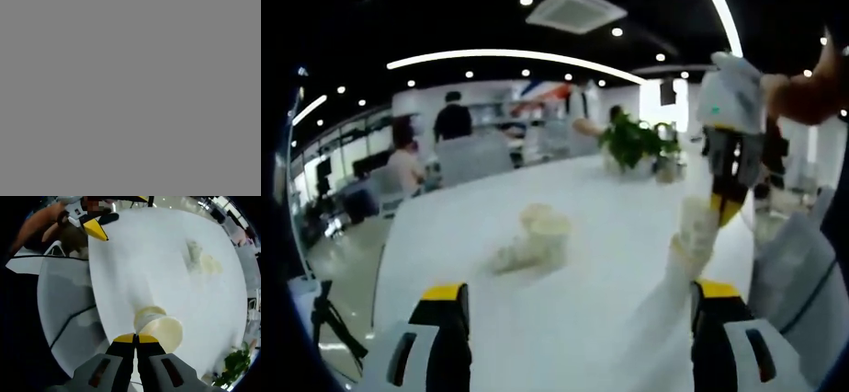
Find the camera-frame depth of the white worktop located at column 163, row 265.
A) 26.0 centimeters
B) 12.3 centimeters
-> A)
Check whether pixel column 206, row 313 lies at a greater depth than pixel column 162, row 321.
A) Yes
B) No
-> A)
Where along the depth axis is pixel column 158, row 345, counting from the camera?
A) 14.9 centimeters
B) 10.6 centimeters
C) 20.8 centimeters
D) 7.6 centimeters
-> D)
